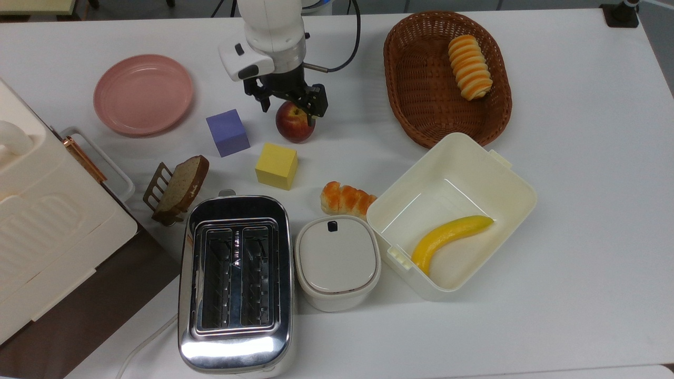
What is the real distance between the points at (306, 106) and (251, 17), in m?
0.23
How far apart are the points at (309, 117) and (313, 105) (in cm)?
2.4
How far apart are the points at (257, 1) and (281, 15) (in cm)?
3.8
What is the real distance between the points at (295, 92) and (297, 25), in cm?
15.2
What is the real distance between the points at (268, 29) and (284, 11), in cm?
3.6
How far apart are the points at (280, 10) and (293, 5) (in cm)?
2.0
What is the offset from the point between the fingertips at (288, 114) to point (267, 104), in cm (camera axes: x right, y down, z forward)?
-4.0, -1.9, 0.0
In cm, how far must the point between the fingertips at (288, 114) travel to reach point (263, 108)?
4.8
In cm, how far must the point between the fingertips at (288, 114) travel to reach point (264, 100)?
5.4
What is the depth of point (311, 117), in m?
0.85
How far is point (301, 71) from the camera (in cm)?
75.8
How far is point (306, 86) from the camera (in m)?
0.79
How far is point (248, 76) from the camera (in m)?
0.71
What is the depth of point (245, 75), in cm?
70.2
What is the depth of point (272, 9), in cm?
60.7
